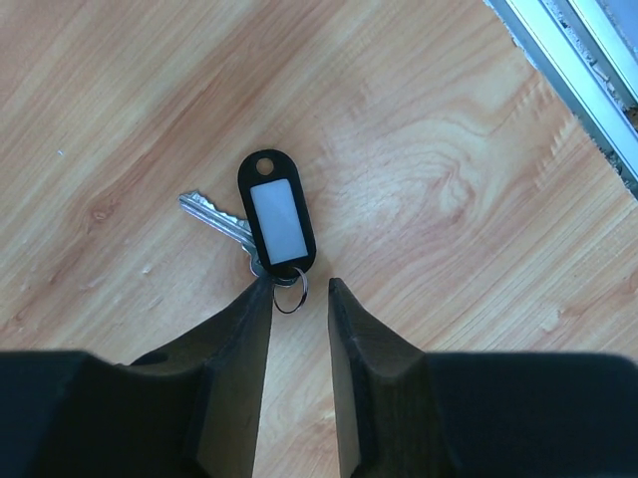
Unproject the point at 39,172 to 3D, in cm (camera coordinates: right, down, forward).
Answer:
(-9.7, -2.2, 13.4)

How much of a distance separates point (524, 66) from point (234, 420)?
5.81 inches

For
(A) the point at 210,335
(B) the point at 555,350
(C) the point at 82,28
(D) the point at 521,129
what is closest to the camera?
(A) the point at 210,335

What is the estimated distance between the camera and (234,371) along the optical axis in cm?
7.9

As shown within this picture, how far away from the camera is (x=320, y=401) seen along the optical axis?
0.171 m

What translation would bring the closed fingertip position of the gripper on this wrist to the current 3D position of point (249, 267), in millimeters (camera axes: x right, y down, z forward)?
(-19, -8, 2)

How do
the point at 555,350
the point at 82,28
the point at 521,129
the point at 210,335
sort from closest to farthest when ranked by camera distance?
the point at 210,335 < the point at 82,28 < the point at 521,129 < the point at 555,350

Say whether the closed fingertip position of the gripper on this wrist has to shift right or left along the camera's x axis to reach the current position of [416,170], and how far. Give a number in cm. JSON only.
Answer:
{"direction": "right", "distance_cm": 4.4}

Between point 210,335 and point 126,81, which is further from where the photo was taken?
point 126,81

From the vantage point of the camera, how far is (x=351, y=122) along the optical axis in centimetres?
13.9

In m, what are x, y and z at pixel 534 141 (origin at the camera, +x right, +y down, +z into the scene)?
(0.083, -0.036, 0.146)

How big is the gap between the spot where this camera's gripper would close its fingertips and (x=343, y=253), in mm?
22

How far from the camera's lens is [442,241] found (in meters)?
0.155

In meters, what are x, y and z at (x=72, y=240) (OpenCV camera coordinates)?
(-0.090, 0.001, 0.142)

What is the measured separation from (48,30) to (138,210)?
63mm

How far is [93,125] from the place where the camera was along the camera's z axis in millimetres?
132

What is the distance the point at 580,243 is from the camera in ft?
0.526

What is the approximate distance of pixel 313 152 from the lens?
0.462 ft

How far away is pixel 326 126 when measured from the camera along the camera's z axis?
13.9 centimetres

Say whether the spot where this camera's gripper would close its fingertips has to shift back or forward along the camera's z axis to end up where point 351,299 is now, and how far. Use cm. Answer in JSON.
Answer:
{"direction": "back", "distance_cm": 3.1}

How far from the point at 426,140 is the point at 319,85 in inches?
1.73

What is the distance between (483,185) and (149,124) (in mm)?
125

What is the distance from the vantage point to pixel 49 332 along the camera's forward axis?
15.1 cm

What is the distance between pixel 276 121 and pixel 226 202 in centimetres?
3.4

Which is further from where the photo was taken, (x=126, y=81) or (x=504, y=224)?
(x=504, y=224)

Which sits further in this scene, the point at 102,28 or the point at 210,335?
the point at 102,28

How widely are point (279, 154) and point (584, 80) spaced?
12.1cm
